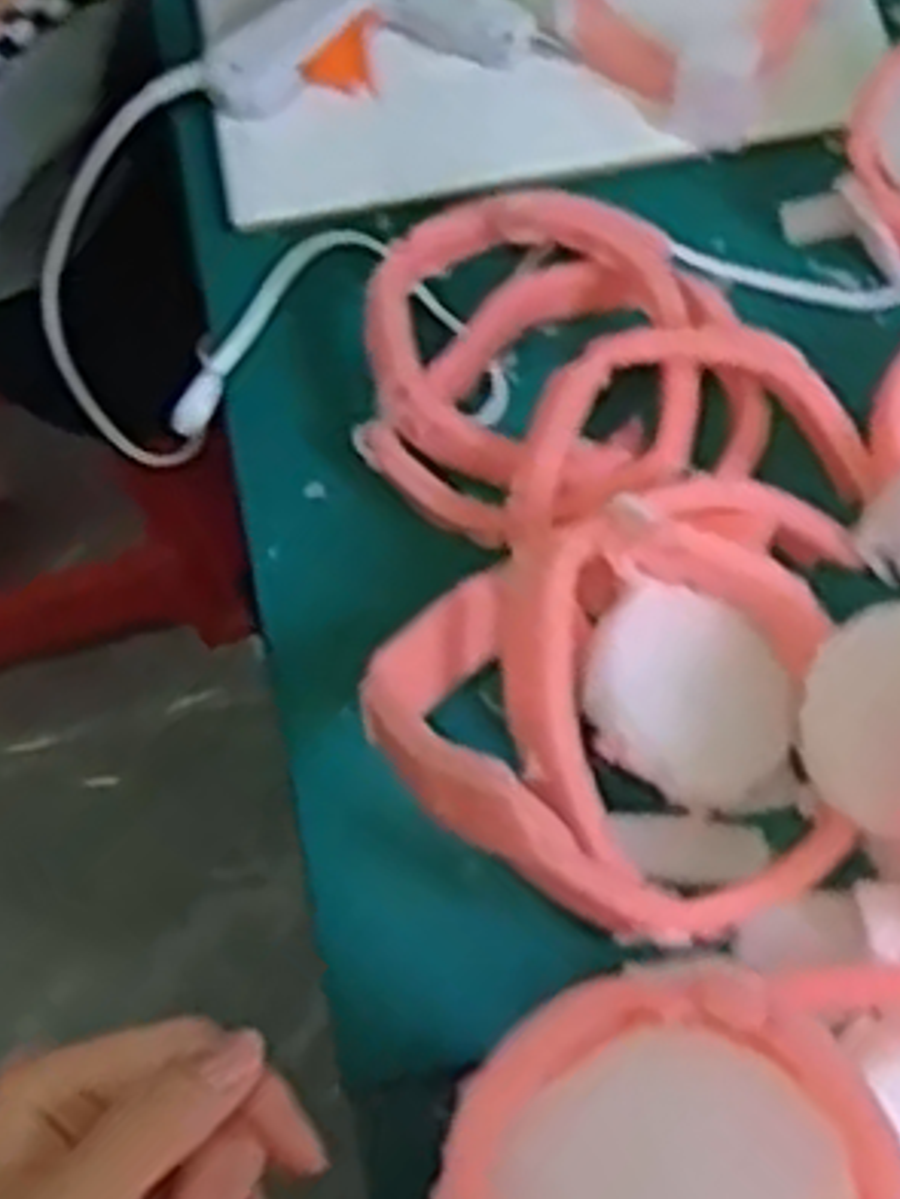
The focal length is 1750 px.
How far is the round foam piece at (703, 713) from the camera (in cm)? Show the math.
Edges: (688, 588), (688, 813)
Real size ≈ 8.0 cm
Size in the image = 813 - 588 = 225 px
Distance from the camera = focal length · real size / size in the image = 1750 · 8.0 / 225 = 62.2 cm
